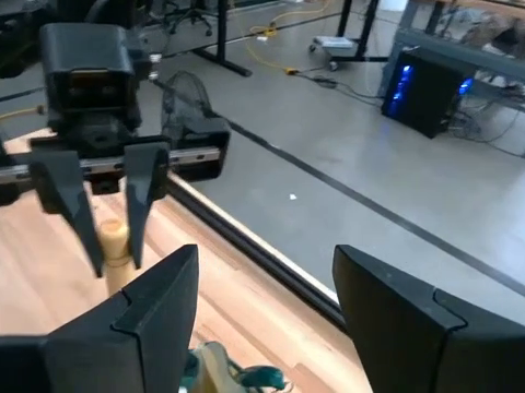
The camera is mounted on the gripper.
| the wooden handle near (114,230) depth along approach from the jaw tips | 9 cm |
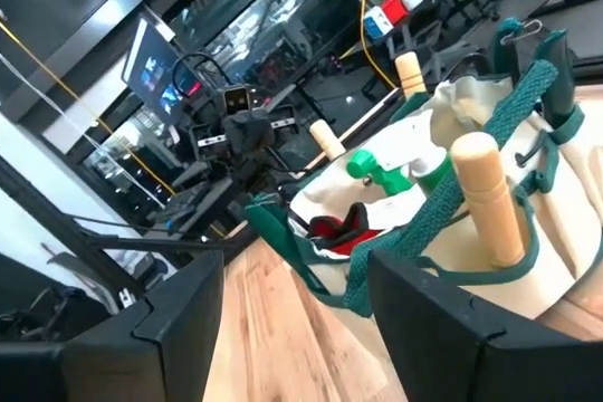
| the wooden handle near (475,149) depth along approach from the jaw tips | 4 cm |
